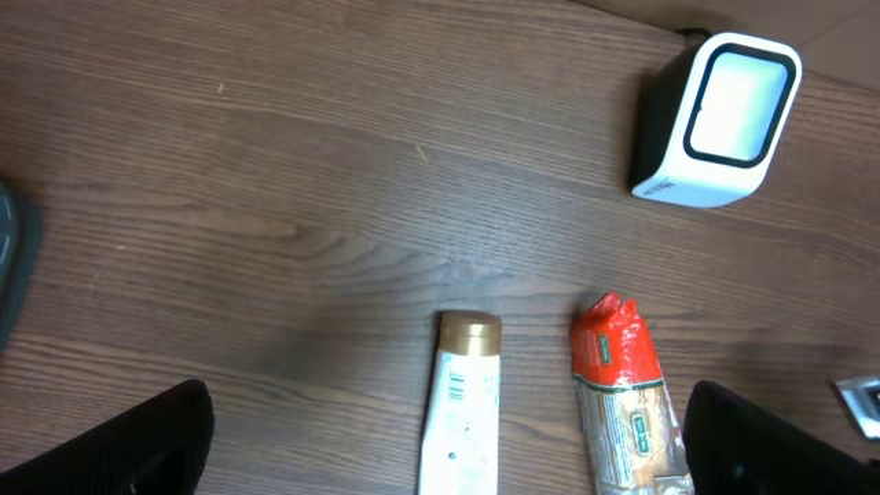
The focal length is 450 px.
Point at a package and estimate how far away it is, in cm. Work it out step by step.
Pixel: (627, 414)
Edge pixels: (580, 409), (666, 389)
Span in the image = √((666 - 580)² + (409 - 389)²) = 88 px
True span ≈ 7.0 cm
Depth = focal length · true span / span in the image = 450 · 7.0 / 88 = 35.8 cm
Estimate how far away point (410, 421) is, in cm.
37.2
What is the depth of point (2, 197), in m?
0.317
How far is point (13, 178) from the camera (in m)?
0.341
